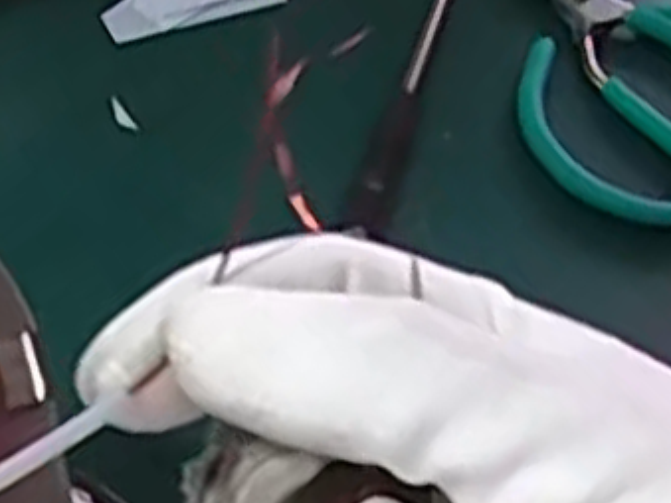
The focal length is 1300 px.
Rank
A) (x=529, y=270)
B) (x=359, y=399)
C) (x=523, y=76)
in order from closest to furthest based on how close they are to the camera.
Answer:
(x=359, y=399) → (x=529, y=270) → (x=523, y=76)

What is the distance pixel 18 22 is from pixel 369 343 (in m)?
0.38

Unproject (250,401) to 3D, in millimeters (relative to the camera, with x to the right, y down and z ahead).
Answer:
(-11, 20, 174)

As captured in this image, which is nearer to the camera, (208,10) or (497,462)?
(497,462)

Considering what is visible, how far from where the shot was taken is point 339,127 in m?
0.43

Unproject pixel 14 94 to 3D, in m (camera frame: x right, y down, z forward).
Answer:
(-0.117, -0.057, 0.477)

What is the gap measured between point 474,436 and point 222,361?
35mm

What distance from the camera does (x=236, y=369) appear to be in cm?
17.3

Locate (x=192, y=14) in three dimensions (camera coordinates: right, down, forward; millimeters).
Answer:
(-55, -92, 504)

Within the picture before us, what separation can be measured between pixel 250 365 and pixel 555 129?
31.0 centimetres

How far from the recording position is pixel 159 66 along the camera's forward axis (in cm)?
48.2

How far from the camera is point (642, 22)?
505 millimetres

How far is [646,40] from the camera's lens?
0.50 meters

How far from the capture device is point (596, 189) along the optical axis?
44.3 centimetres

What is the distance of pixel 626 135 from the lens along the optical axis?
466 mm

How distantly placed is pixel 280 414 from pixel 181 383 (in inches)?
0.60

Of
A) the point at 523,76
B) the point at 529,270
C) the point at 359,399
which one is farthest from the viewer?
the point at 523,76

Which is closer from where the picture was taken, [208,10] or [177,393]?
[177,393]

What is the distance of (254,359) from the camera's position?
0.17 meters

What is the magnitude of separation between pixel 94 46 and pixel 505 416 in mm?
353

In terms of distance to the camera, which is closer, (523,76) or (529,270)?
(529,270)

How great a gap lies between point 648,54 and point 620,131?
1.82 inches

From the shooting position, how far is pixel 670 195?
1.435ft
